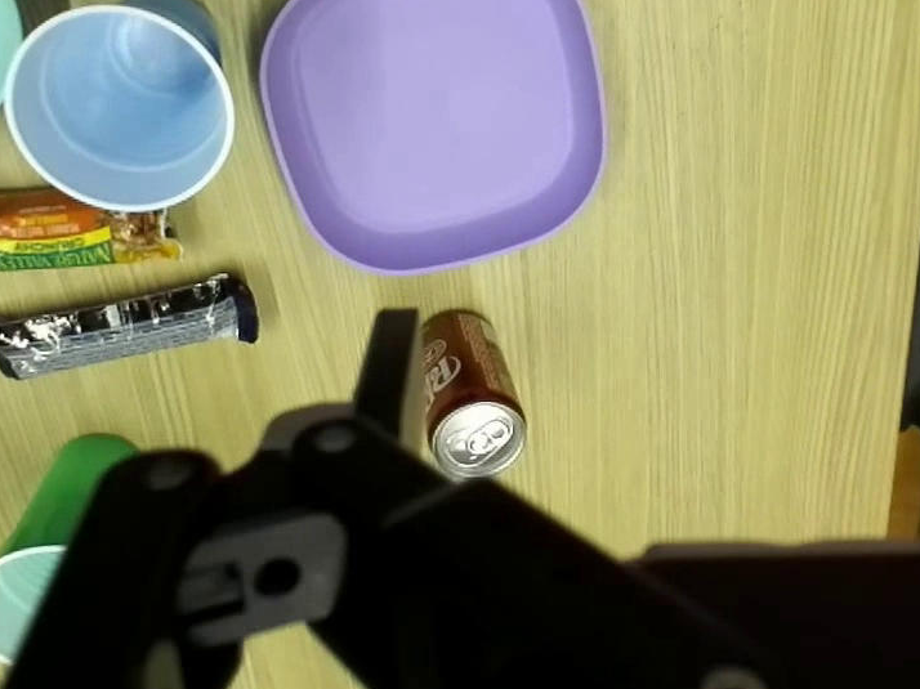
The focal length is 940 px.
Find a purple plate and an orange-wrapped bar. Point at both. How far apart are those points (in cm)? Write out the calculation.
Purple plate: at (440, 102), depth ~ 54.6 cm
Orange-wrapped bar: at (53, 231), depth ~ 51.4 cm
Difference across the image ~ 22.1 cm
Depth difference = 54.6 - 51.4 = 3.2 cm
Total distance = sqrt(difference across the image**2 + depth difference**2) = sqrt(22.1**2 + 3.2**2) = 22.3 cm
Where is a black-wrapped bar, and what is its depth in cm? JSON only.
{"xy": [116, 323], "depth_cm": 55.4}
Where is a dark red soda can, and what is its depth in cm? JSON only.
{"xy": [467, 375], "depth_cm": 55.4}
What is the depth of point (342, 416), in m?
0.119
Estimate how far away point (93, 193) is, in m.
0.419
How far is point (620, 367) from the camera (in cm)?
65.4
